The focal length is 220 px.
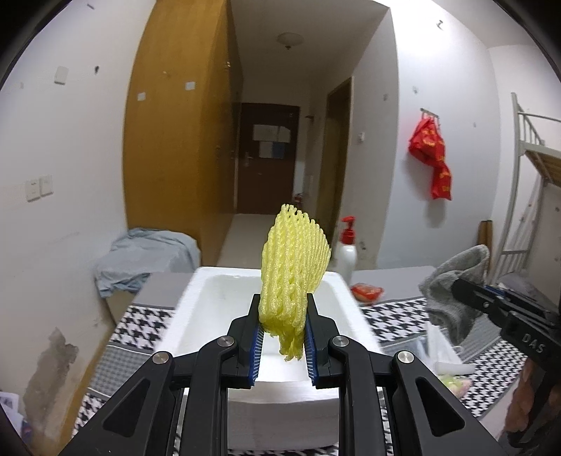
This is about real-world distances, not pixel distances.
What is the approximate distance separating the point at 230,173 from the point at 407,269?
2811 mm

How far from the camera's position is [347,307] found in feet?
0.678

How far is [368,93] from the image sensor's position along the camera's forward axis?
1436mm

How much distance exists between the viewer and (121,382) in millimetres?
211

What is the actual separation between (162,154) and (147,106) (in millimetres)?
385

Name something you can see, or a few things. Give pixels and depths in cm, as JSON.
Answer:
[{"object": "white foam box", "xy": [210, 298], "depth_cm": 24.3}]

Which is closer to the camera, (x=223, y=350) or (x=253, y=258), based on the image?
(x=223, y=350)

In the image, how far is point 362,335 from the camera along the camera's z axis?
16.8 cm

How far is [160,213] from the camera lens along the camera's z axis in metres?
1.306

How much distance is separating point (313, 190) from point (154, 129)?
244.8cm

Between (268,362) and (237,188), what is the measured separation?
3.765 meters

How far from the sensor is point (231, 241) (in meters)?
2.712

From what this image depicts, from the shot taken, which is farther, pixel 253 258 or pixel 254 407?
pixel 253 258

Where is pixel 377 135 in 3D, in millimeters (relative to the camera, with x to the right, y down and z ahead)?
(750, -847, 1422)

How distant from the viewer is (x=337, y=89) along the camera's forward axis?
6.691 ft

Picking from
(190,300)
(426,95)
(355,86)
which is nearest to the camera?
(190,300)

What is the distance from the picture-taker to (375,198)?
1.533 m

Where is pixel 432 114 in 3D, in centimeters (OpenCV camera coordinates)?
(113.2, -97.9, 111.0)
